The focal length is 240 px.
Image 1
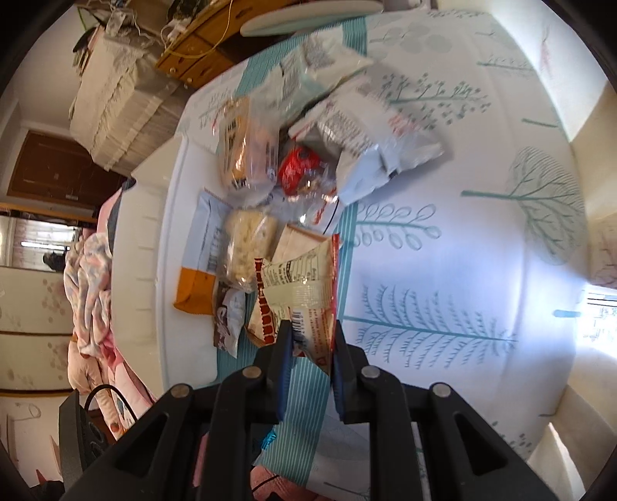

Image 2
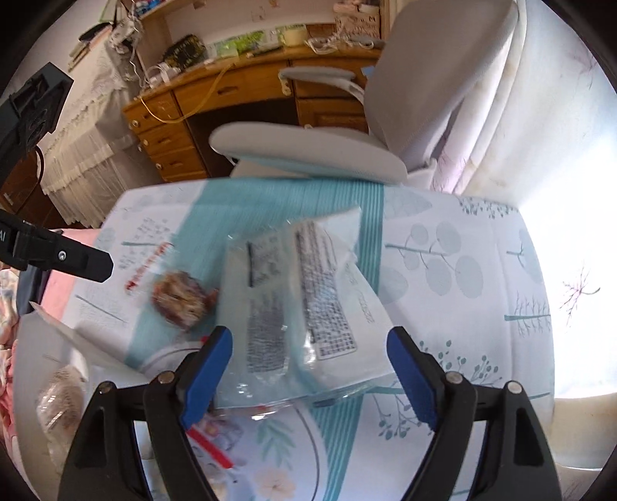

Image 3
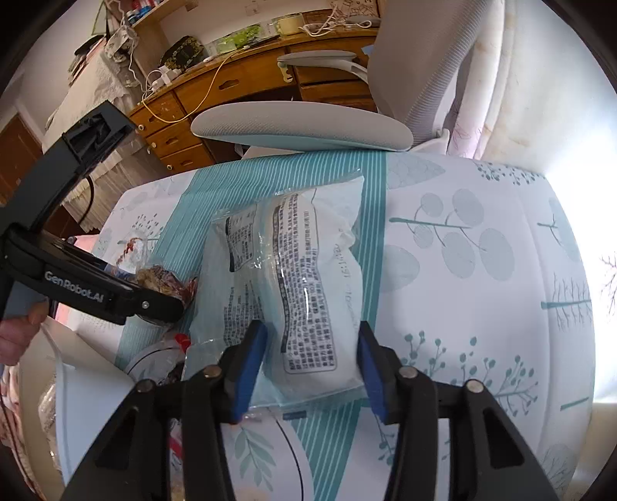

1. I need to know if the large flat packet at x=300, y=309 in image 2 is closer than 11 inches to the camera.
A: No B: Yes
B
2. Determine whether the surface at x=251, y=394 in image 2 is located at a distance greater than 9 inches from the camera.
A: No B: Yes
A
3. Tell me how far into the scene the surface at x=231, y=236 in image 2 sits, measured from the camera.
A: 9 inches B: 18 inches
A
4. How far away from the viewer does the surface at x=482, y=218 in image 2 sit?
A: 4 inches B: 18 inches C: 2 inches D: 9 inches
D
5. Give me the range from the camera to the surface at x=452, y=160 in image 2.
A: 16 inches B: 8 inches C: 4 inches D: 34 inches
A
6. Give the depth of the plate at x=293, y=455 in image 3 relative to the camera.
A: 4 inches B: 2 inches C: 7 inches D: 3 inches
A
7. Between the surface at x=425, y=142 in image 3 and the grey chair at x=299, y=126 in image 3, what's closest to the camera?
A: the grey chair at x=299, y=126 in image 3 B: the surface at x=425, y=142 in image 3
A
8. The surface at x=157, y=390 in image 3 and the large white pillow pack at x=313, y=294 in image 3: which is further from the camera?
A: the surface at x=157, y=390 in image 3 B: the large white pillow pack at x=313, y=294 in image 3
B
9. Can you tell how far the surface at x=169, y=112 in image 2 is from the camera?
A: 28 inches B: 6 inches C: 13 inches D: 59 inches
A
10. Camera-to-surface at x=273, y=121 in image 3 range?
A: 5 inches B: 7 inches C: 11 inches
B
